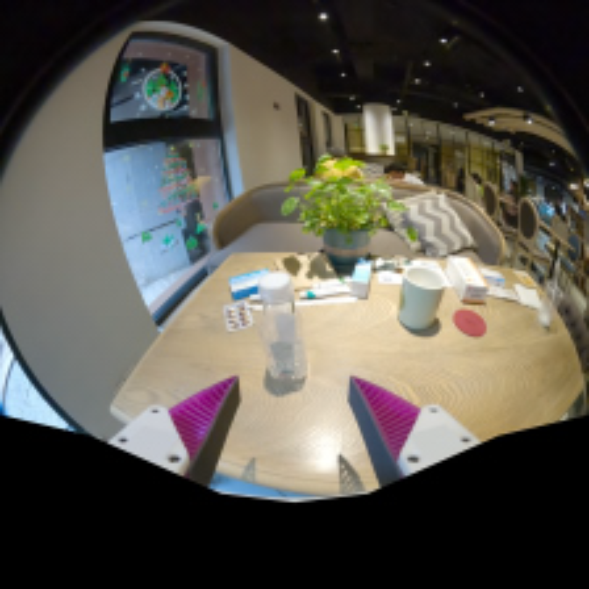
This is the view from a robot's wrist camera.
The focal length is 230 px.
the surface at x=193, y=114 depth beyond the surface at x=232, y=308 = 60.8 cm
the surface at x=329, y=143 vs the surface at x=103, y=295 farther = the surface at x=329, y=143
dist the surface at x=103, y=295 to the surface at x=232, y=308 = 57.2 cm
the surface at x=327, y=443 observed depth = 24.1 cm
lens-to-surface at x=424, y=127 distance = 388.9 cm
